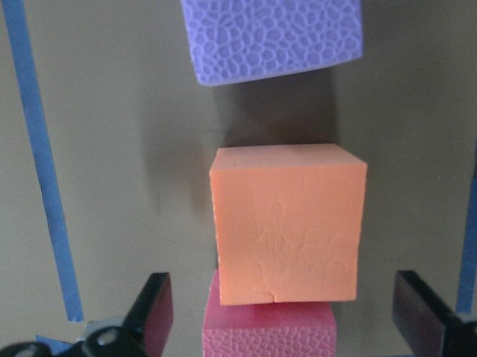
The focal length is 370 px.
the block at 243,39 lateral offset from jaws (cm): left 1.5
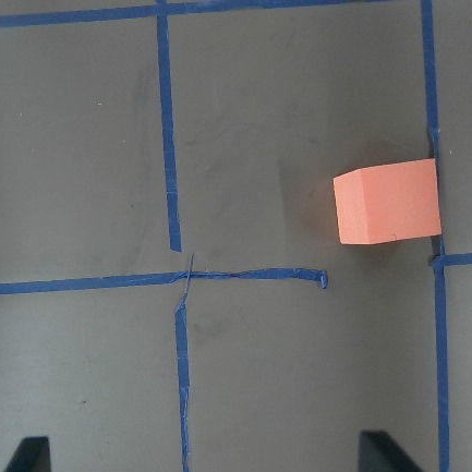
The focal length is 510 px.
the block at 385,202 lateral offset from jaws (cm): right 15.9
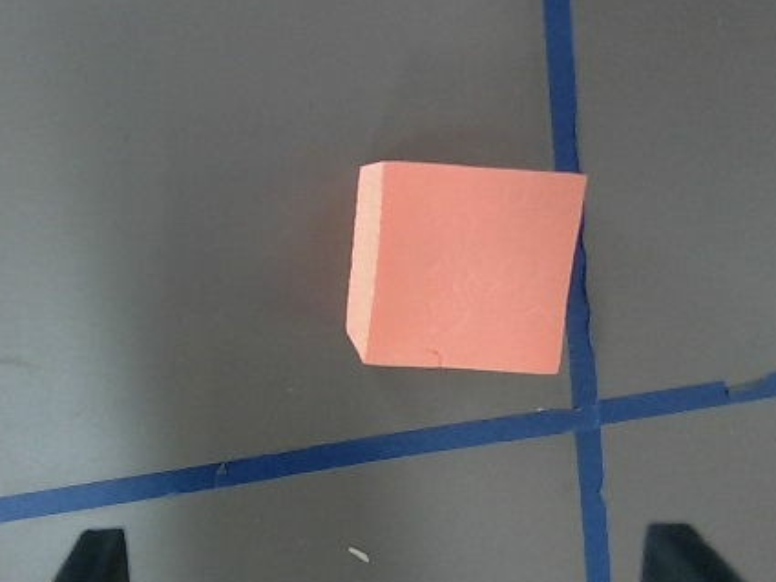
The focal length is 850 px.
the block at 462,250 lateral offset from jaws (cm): right 2.8
